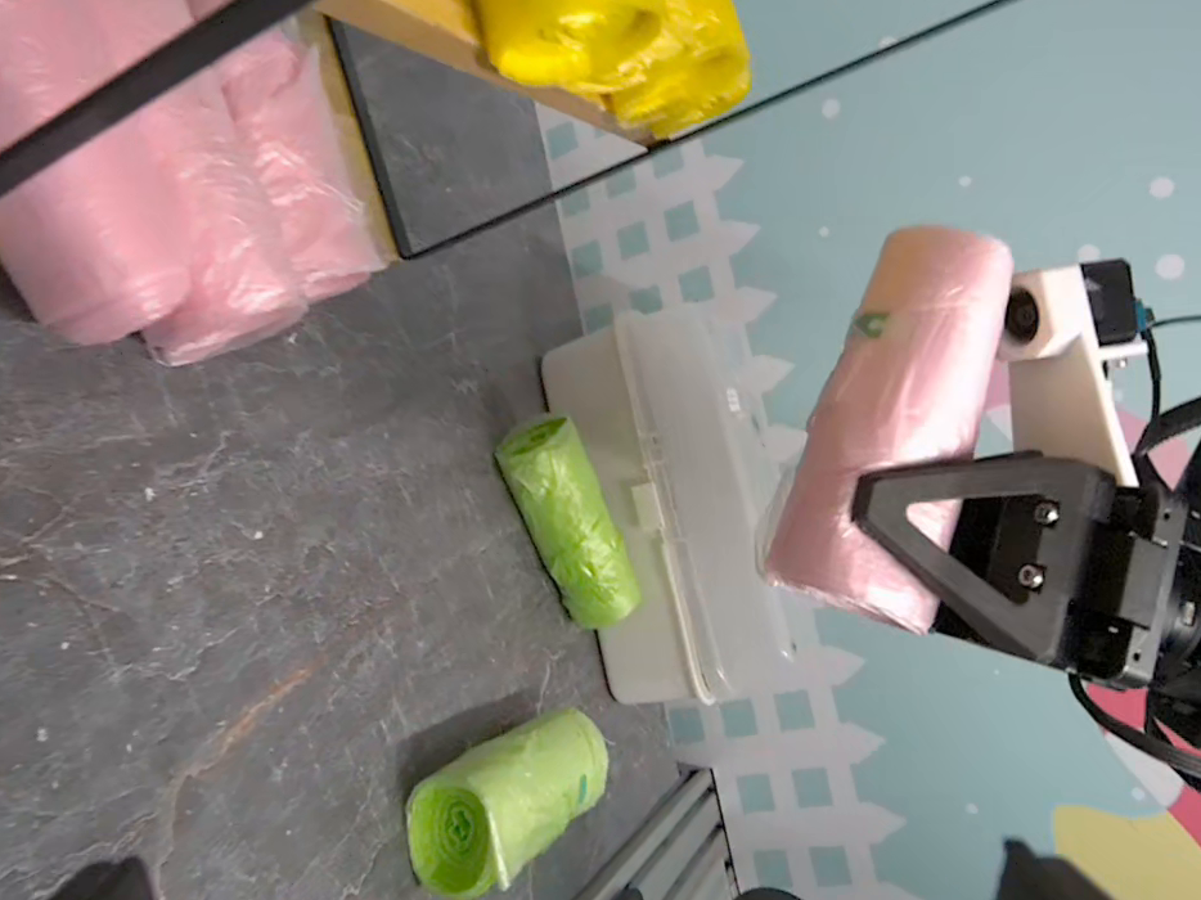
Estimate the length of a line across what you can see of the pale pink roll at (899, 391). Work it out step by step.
Real size ~ 14.7 cm
Edges: (845, 608), (940, 228)
Size in the image = sqrt((940 - 845)**2 + (608 - 228)**2) = 392 px
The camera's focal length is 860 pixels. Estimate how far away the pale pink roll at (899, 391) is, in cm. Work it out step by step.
Depth = focal length * real size / size in the image = 860 * 14.7 / 392 = 32.2 cm
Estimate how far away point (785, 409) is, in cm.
75.6
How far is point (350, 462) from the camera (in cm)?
42.2
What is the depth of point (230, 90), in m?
0.34
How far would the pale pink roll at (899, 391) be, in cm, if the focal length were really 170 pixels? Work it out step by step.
Depth = focal length * real size / size in the image = 170 * 14.7 / 392 = 6.4 cm
